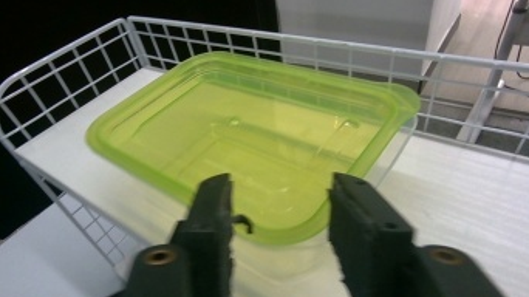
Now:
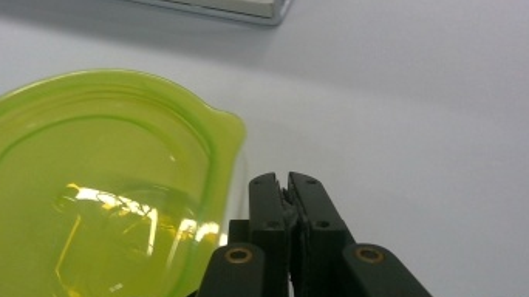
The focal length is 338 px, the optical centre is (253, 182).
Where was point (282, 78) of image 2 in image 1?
out of view
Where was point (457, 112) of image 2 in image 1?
out of view
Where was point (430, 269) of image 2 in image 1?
out of view
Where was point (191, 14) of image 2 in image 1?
out of view
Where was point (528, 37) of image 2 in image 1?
out of view
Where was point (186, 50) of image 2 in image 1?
out of view
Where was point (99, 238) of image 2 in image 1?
out of view
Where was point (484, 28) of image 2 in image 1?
out of view
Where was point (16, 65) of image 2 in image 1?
out of view
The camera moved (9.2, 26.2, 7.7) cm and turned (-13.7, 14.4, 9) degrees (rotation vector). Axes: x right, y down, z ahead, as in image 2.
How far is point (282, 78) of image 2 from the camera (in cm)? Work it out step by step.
Match in image 1: out of view, so can't triangulate
Depth by eye ≈ 20.4 cm
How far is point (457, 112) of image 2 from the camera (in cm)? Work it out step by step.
Match in image 1: out of view, so can't triangulate
Depth by eye ≈ 18.3 cm
